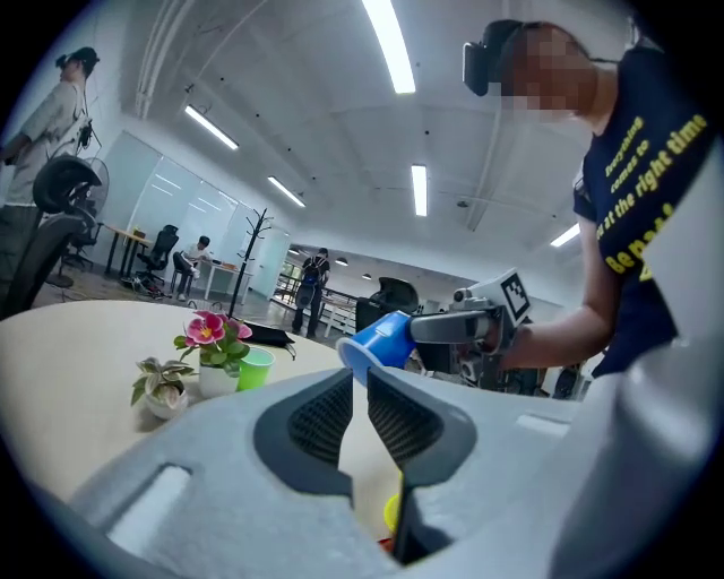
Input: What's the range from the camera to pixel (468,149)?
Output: It's 79.8 in away.
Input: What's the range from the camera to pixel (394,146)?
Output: It's 101.1 in away.
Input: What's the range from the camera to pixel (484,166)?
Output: It's 78.4 in away.
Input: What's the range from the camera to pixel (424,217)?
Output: It's 165.0 in away.
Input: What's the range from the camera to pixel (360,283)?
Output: It's 223.1 in away.
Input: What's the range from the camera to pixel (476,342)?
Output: It's 7.2 in away.
